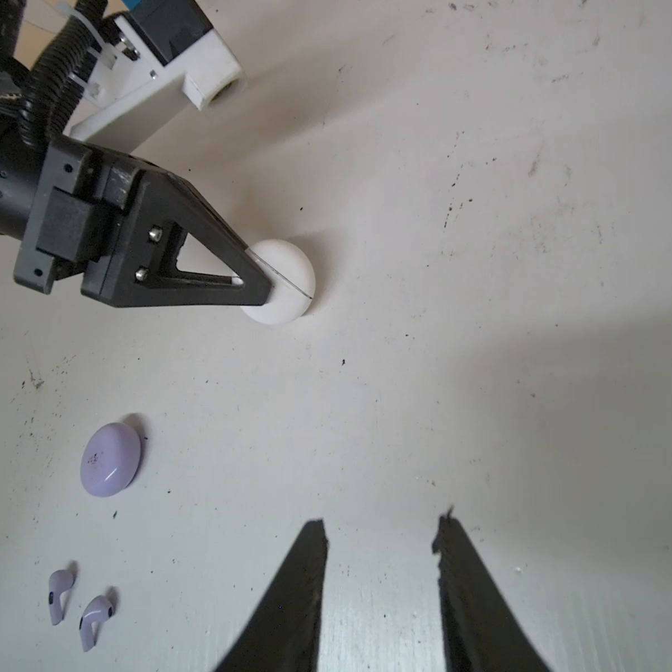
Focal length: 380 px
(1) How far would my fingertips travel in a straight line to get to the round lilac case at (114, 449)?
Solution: about 0.26 m
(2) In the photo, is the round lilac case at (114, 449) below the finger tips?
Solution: no
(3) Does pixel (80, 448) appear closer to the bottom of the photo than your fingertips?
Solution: no
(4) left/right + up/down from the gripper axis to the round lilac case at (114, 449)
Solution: 0.19 m to the left, 0.11 m down
